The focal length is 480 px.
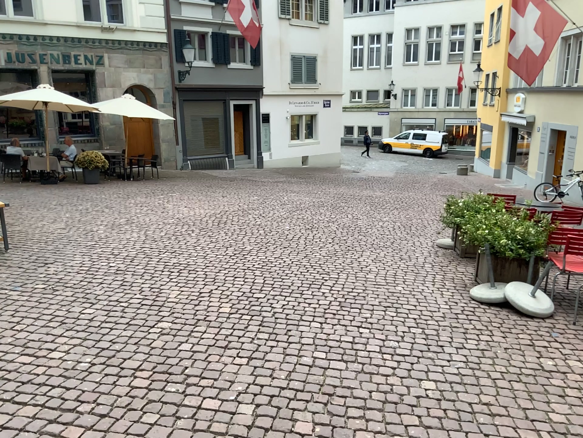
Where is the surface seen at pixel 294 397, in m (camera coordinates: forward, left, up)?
(2.83, -0.04, -1.04)

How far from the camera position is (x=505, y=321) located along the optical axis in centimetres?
425

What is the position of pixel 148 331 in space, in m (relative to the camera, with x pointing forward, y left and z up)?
(3.65, 1.05, -0.84)

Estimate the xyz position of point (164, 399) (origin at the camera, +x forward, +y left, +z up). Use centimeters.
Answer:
(273, 69, -102)

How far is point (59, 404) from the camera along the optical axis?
2623 millimetres

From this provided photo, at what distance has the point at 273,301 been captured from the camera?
4457 mm

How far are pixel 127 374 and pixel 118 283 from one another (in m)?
1.92

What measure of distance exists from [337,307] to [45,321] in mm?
2413

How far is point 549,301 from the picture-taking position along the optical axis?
4625mm

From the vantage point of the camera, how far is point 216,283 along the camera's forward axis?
4.90 metres

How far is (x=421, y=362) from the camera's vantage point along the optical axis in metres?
3.38

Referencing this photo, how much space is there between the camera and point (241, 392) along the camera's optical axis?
2842 mm

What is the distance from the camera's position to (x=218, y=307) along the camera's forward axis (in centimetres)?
421

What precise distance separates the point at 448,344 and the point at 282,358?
1.33 m

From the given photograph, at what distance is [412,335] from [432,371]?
0.61 metres

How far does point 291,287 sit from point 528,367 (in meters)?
2.25

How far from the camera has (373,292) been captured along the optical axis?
16.0ft
